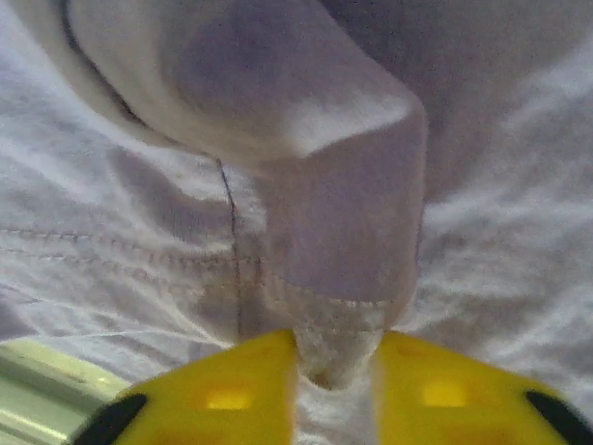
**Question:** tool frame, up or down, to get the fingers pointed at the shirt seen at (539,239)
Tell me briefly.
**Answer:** The gripper should go up.

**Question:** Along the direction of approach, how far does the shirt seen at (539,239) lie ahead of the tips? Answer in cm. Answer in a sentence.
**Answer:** Measured along the approach axis, the fingertips are short of the shirt seen at (539,239) by 0.6 cm.

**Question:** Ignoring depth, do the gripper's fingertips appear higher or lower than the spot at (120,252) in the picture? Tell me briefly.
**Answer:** The gripper's fingertips are lower in the picture.

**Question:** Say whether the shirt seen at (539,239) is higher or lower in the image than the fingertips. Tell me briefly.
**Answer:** In the image, the shirt seen at (539,239) appears higher than the fingertips.

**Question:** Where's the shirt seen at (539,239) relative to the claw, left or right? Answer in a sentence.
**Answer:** Aligning the TCP with the shirt seen at (539,239) requires a shift to the right.

